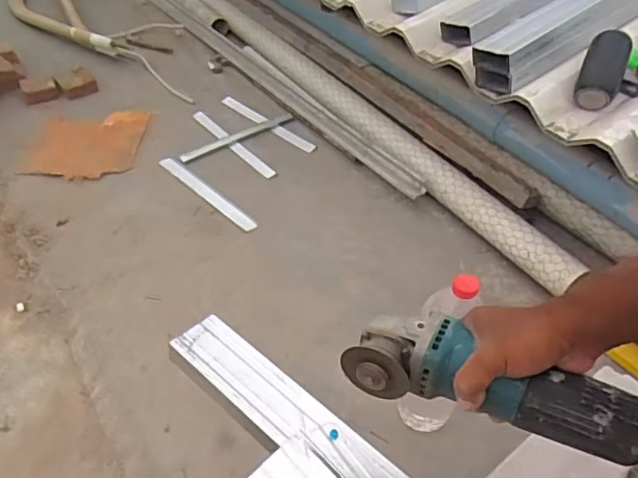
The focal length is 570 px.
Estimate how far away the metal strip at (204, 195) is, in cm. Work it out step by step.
Endpoints: (163, 159), (254, 229)
True size ~ 26.3 cm
Apparent size = sqrt((254 - 163)**2 + (229 - 159)**2) = 115 px
Depth = focal length * true size / apparent size = 570 * 26.3 / 115 = 130.4 cm
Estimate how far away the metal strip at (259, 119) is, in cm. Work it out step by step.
Endpoints: (223, 98), (313, 151)
True size ~ 27.4 cm
Apparent size = sqrt((313 - 223)**2 + (151 - 98)**2) = 104 px
Depth = focal length * true size / apparent size = 570 * 27.4 / 104 = 150.2 cm
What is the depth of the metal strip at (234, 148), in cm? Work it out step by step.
Endpoints: (194, 113), (272, 177)
True size ~ 25.4 cm
Apparent size = sqrt((272 - 194)**2 + (177 - 113)**2) = 101 px
Depth = focal length * true size / apparent size = 570 * 25.4 / 101 = 143.3 cm
